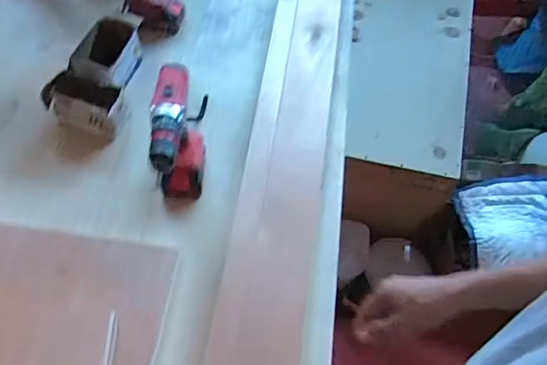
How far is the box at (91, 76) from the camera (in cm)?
99.5
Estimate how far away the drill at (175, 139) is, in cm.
82.1
